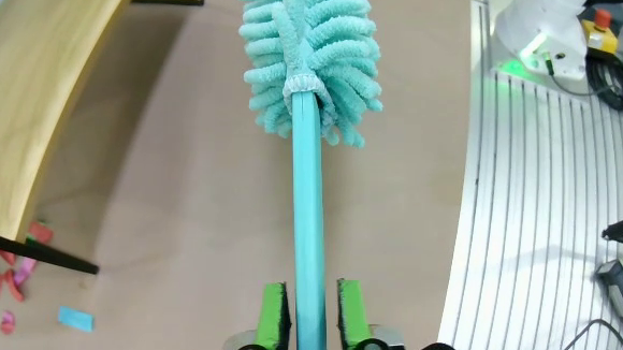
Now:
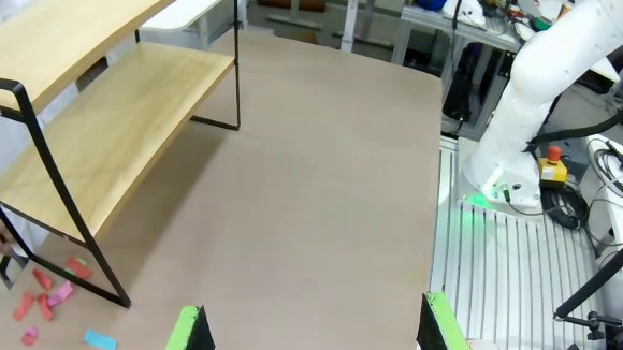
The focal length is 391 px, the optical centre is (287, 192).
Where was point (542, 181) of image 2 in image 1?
[589, 50]
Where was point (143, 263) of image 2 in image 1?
[105, 212]
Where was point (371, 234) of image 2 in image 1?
[389, 136]
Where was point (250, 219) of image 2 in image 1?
[229, 130]
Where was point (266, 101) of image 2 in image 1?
out of view
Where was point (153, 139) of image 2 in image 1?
[69, 68]
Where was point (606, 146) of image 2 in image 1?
out of view
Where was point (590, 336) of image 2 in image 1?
out of view
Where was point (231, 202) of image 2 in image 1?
[203, 109]
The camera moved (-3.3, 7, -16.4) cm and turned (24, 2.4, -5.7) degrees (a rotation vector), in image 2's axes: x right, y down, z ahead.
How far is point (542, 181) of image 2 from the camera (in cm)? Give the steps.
Same point in image 1: (589, 50)
Lens distortion: too large to triangulate
Estimated depth ~ 87.0 cm
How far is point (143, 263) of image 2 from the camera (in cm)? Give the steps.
Same point in image 1: (105, 212)
Lens distortion: too large to triangulate
Estimated depth ~ 55.0 cm
